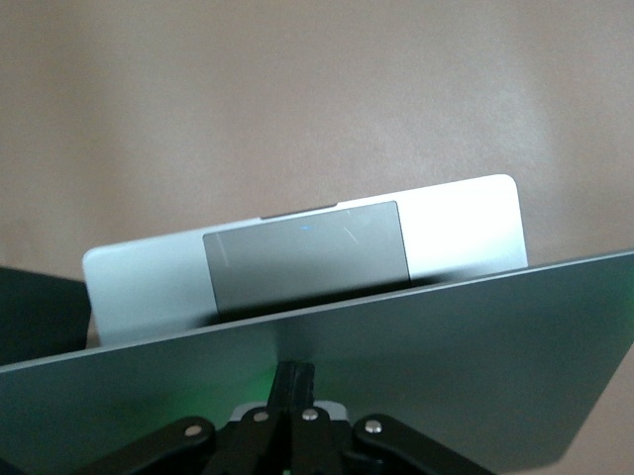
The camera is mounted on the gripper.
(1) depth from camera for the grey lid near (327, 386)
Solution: About 0.175 m.
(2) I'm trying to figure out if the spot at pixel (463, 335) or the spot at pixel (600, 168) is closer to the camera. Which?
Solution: The spot at pixel (463, 335).
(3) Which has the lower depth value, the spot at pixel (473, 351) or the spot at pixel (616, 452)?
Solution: The spot at pixel (473, 351).
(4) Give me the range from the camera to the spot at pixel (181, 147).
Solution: About 0.265 m.
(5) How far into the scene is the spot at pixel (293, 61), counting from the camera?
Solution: About 0.264 m.
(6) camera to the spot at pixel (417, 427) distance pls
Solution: About 0.205 m.
